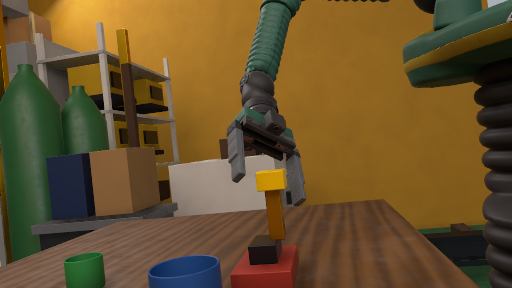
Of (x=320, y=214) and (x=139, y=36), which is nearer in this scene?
(x=320, y=214)

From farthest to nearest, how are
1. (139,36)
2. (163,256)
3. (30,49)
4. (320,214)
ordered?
(139,36)
(30,49)
(320,214)
(163,256)

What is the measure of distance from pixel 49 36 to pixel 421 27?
3930mm

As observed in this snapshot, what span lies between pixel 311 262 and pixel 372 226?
0.903ft

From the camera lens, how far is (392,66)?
3881 mm

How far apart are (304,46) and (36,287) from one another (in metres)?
3.699

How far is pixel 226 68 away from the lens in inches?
164.61

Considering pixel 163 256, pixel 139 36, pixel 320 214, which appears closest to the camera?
pixel 163 256

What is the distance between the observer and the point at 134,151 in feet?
5.715

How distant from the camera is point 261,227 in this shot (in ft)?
3.292

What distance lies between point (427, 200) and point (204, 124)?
97.29 inches

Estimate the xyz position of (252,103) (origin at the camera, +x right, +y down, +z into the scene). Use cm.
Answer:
(-0.7, -7.6, 71.1)

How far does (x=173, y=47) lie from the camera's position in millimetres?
4286

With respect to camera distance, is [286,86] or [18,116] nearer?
[18,116]

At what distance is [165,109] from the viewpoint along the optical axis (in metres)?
3.470

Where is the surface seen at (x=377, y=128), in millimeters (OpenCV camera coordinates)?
(1254, -160, 3909)

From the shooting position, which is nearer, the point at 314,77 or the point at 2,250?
the point at 2,250

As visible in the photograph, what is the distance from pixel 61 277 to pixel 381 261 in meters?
0.604

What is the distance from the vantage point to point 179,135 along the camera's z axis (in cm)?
427.8

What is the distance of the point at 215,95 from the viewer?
13.792 feet

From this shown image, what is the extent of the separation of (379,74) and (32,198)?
10.791 feet

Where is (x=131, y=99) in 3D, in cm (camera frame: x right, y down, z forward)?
(-75.6, -27.0, 229.9)

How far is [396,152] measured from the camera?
3.878 metres
